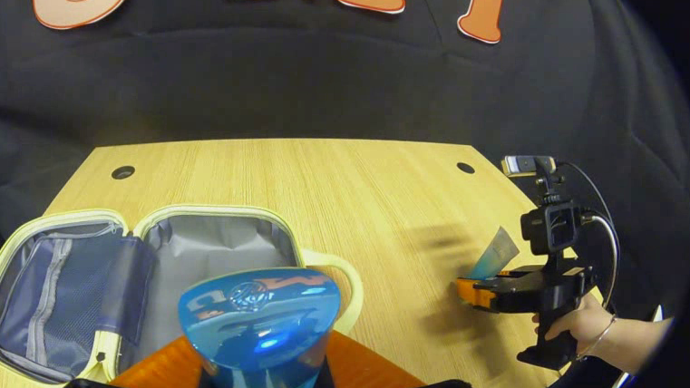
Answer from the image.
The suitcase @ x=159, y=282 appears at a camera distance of 309 millimeters.
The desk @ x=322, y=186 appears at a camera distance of 584 millimeters.
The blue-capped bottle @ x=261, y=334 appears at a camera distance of 71 millimeters.
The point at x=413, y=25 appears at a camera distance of 541 millimeters.
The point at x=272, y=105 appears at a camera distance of 620 millimeters.
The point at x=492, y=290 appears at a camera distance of 307 millimeters.
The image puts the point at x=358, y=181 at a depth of 622 millimeters.
